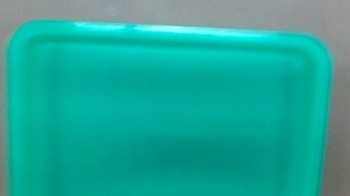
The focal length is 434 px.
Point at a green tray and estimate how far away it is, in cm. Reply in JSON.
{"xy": [166, 144], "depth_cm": 48.6}
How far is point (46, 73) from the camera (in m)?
0.47
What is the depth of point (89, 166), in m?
0.49
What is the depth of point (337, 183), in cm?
50.0
